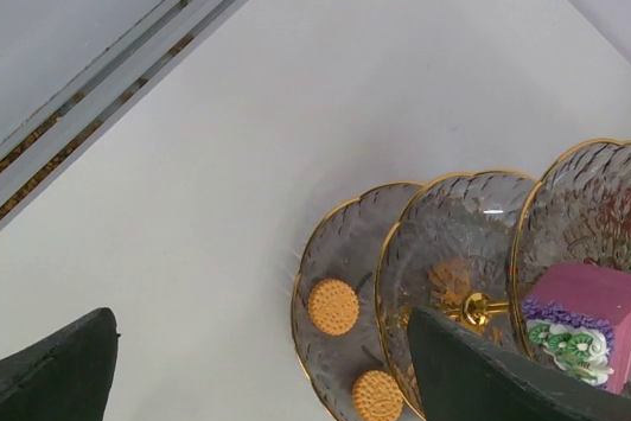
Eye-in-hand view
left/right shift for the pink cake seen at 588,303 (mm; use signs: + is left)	-146
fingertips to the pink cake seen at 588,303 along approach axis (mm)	48
